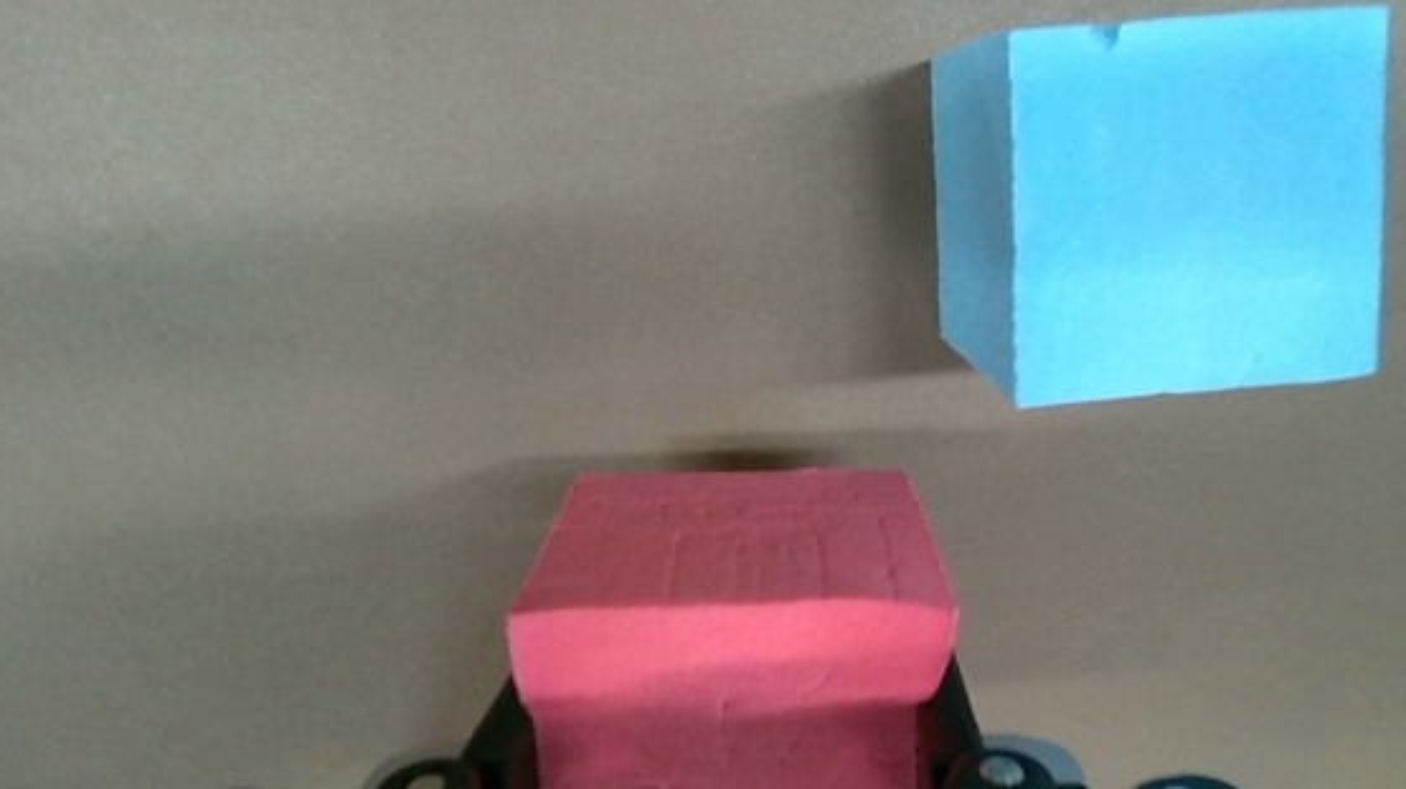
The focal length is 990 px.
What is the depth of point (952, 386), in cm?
21.6
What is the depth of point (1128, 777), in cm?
23.9
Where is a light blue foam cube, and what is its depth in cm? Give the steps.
Position in the image: (1168, 209)
Edges: (1155, 21), (1177, 393)
Size in pixels = √((1177 − 1155)² + (393 − 21)²) = 373 px
Physical size ≈ 5.9 cm
Distance from the camera = focal length × physical size ÷ size in pixels = 990 × 5.9 ÷ 373 = 15.7 cm
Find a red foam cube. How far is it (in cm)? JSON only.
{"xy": [729, 688], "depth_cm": 12.9}
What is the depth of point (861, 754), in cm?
13.1
